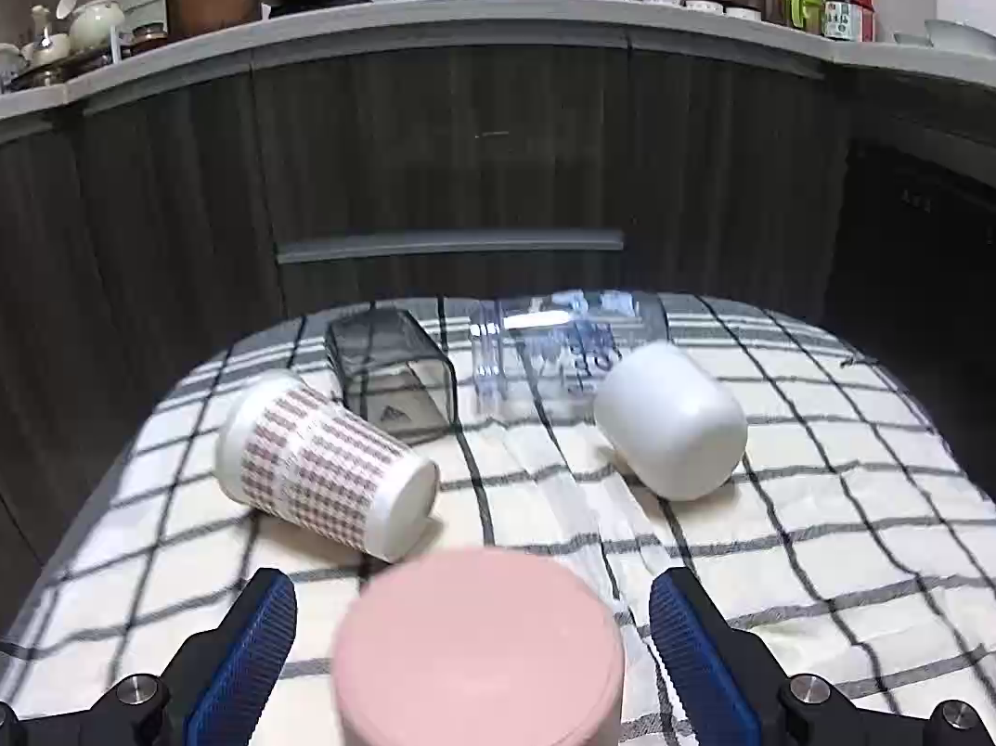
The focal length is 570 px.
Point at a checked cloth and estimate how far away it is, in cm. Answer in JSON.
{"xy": [847, 540], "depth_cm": 25.2}
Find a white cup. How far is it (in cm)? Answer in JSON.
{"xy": [677, 427], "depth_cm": 26.3}
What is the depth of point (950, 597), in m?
0.206
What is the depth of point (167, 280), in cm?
93.0
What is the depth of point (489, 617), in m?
0.109
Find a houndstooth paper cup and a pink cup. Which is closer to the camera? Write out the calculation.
Houndstooth paper cup: pixel (295, 456), depth ≈ 24.5 cm
Pink cup: pixel (476, 670), depth ≈ 9.9 cm
Comparison: 9.9 < 24.5
Closer: pink cup
